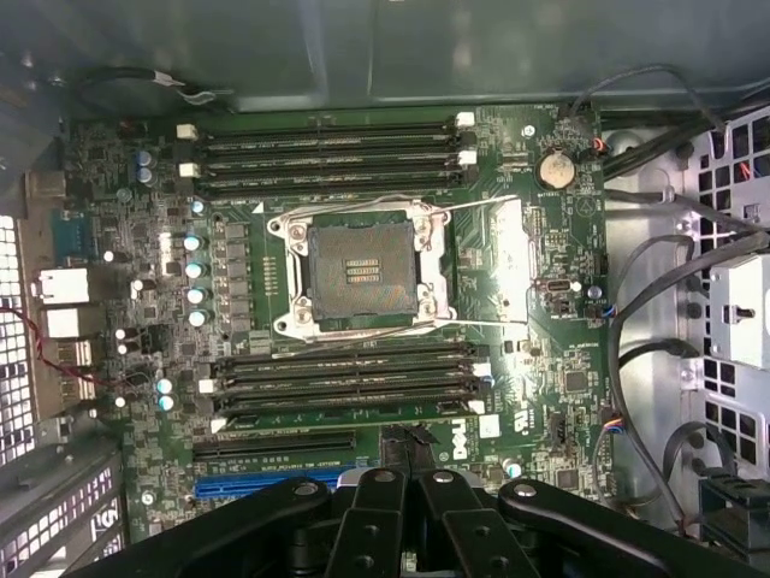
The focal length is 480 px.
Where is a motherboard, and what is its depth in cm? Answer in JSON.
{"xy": [317, 288], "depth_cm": 26.4}
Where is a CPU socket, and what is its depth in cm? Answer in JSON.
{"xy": [365, 277], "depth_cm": 26.6}
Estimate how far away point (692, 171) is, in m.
0.289
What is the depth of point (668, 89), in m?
0.261
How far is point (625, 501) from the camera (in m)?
0.282
